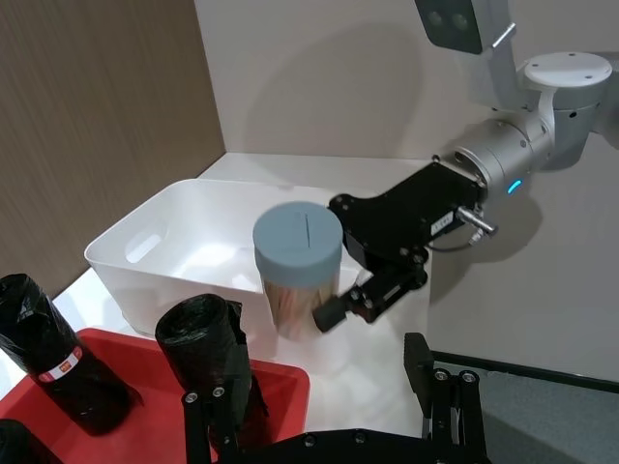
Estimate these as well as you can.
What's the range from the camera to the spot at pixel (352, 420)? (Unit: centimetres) around 35.0 centimetres
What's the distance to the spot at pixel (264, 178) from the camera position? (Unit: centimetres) around 77.8 centimetres
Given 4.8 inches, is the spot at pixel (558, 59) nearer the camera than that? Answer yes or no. no
